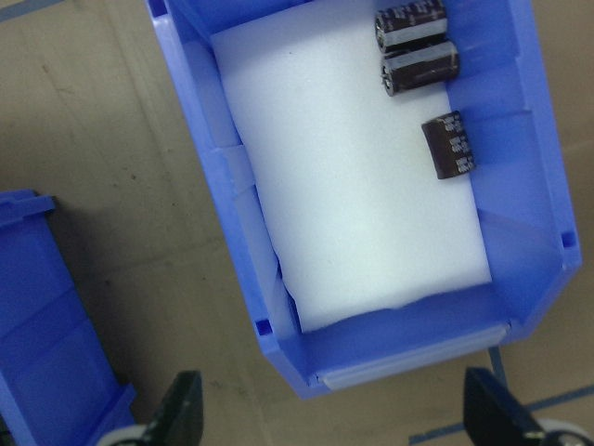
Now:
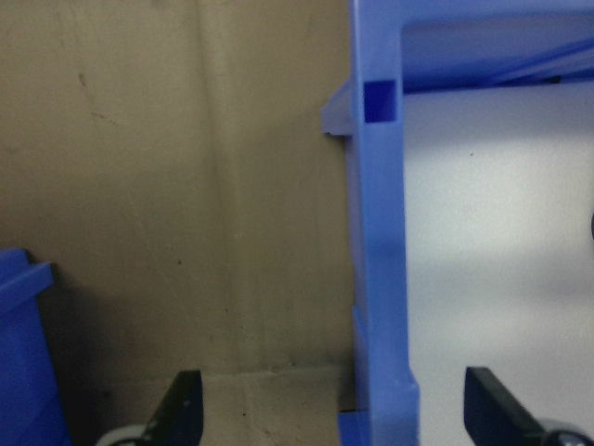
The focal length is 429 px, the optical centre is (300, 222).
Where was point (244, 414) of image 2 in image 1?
[204, 277]
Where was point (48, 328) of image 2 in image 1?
[59, 242]
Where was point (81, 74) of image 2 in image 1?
[43, 66]
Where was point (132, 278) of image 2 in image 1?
[105, 194]
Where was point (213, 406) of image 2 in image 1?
[181, 275]
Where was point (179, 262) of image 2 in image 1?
[133, 176]
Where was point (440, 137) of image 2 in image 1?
[271, 46]
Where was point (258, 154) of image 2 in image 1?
[166, 91]
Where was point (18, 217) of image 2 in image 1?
[24, 170]
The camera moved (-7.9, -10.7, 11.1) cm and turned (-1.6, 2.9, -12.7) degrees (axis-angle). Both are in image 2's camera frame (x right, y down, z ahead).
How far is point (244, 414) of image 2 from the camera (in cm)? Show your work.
Match in image 1: (204, 277)
Lens distortion: small
Without the rotation = (204, 277) rotated by (1.6, -2.9, 12.7) degrees = (173, 241)
Shift in y = 241 − 414 = -173 px
Pixels from centre = 241 − 222 = 19 px
Depth = (focal length × move down − pixels from centre × move ahead) / shift = (429 × (-10.7) − 19 × 11.1) / (-173) = (-4590.3 − 210.9) / (-173) = -4801.2 / (-173) = 27.8 cm
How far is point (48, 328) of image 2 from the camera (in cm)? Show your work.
Match in image 1: (59, 242)
Lens distortion: small
Without the rotation = (59, 242) rotated by (1.6, -2.9, 12.7) degrees = (32, 173)
Shift in y = 173 − 328 = -155 px
Pixels from centre = 173 − 222 = -49 px
Depth = (focal length × move down − pixels from centre × move ahead) / shift = (429 × (-10.7) − (-49) × 11.1) / (-155) = (-4590.3 − (-543.9)) / (-155) = -4046.4 / (-155) = 26.1 cm
